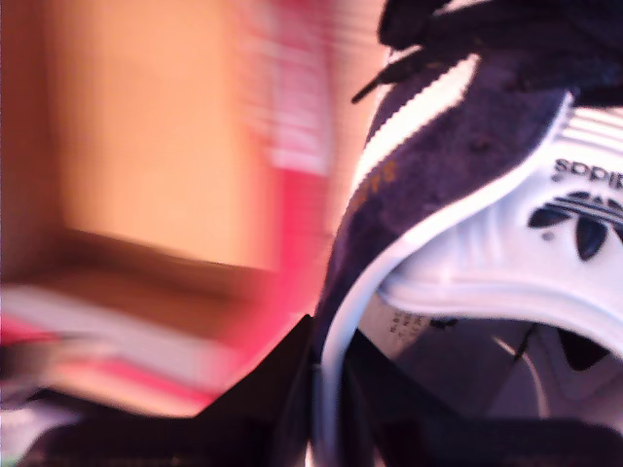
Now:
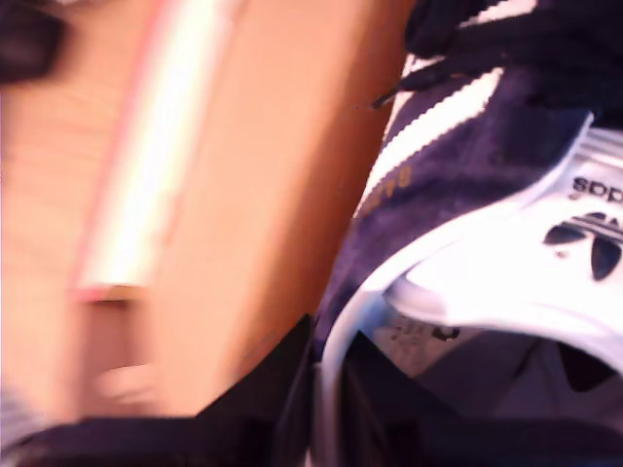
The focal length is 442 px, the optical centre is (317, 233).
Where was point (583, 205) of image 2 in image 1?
moved
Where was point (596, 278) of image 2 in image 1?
moved
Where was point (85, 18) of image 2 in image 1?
out of view
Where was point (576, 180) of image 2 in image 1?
moved
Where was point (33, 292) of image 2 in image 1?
out of view
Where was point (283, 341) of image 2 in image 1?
on the gripper
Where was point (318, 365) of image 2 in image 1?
moved
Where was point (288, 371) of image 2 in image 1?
on the gripper
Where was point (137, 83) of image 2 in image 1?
out of view
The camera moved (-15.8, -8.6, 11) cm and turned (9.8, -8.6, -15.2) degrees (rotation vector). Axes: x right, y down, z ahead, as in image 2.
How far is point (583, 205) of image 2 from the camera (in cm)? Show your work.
Match in image 1: it moved, so can't triangulate
Estimated depth ≈ 7.7 cm
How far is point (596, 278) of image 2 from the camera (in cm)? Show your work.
Match in image 1: it moved, so can't triangulate
Estimated depth ≈ 8.0 cm
